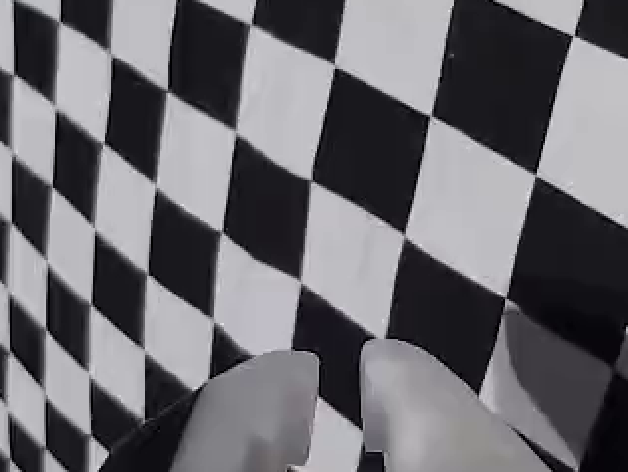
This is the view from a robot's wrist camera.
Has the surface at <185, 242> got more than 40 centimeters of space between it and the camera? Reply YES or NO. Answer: NO.
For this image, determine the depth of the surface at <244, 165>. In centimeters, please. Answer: 19.0 centimeters.
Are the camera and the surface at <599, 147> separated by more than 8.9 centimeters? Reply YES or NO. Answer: YES.
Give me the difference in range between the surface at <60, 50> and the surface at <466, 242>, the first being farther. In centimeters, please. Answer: 6.9 centimeters.
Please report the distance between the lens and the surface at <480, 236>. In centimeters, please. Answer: 15.6 centimeters.
